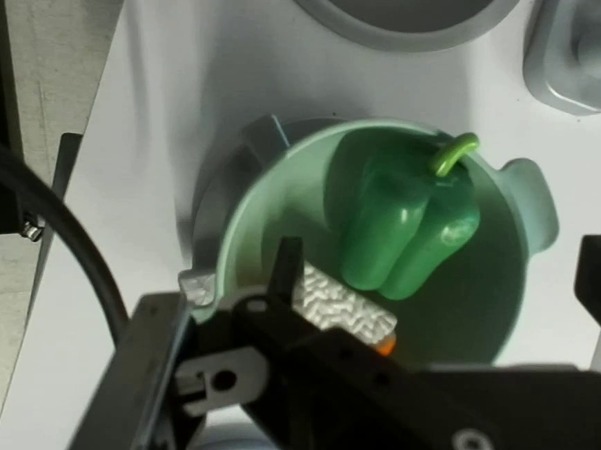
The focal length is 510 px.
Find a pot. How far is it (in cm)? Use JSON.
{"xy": [475, 319], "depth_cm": 19.7}
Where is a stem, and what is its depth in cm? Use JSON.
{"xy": [453, 154], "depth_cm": 17.2}
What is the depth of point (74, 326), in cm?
23.5
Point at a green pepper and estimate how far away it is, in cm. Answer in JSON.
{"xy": [406, 226], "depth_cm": 17.2}
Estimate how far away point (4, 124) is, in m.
0.953
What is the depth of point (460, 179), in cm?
17.8
